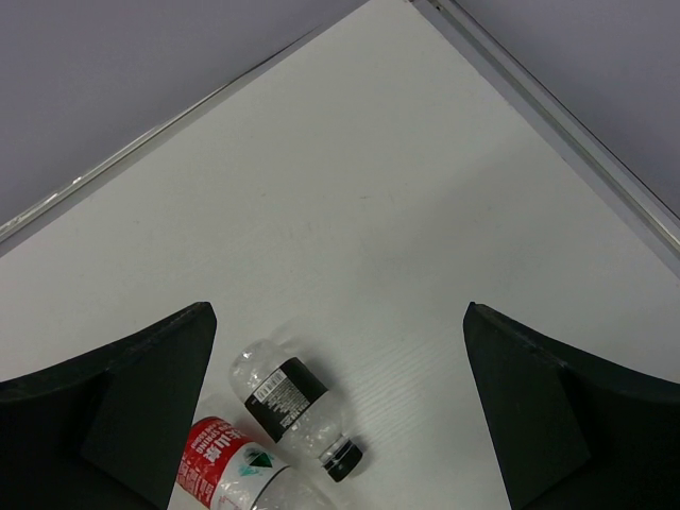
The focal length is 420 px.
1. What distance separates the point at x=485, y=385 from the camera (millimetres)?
Roughly 126 mm from the viewpoint.
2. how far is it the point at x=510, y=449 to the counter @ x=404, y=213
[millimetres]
My estimate is 330 mm.
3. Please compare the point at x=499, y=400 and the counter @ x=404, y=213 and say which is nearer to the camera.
Looks like the point at x=499, y=400.
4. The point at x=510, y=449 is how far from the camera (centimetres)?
Somewhere near 10.7 cm.
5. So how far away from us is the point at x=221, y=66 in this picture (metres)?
Roughly 0.552 m from the viewpoint.
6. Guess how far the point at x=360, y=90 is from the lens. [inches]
That's 19.3 in.
